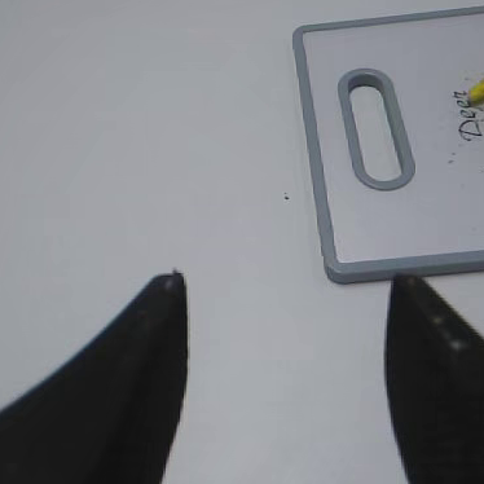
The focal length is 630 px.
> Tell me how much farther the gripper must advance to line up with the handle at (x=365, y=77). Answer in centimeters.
35.7 centimeters
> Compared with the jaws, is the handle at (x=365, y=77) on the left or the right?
Right
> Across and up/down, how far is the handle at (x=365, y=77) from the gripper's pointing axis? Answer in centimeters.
Right by 6.2 centimeters, then down by 3.7 centimeters
